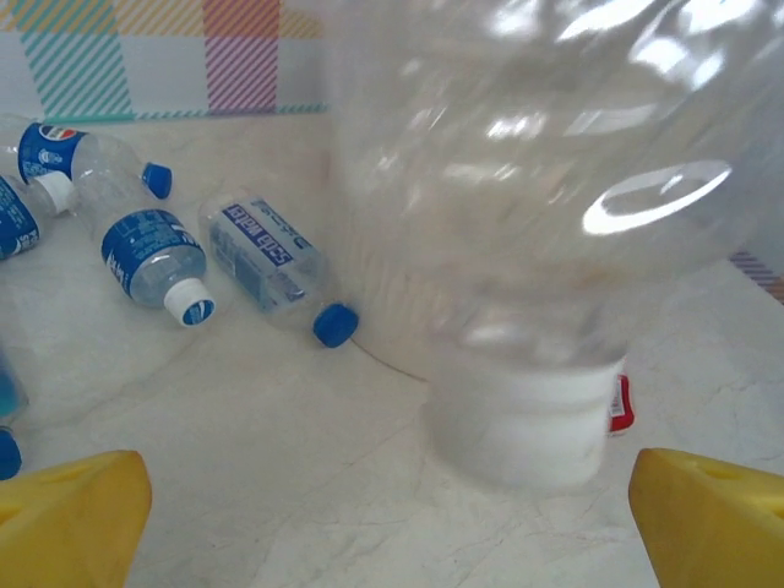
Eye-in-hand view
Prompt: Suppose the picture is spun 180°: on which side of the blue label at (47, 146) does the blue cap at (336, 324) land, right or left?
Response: left

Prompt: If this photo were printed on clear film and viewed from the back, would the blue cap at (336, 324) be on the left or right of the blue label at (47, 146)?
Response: left

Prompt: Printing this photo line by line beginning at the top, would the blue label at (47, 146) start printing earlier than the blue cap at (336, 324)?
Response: yes

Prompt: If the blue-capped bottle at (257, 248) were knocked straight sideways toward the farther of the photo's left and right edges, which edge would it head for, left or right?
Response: right

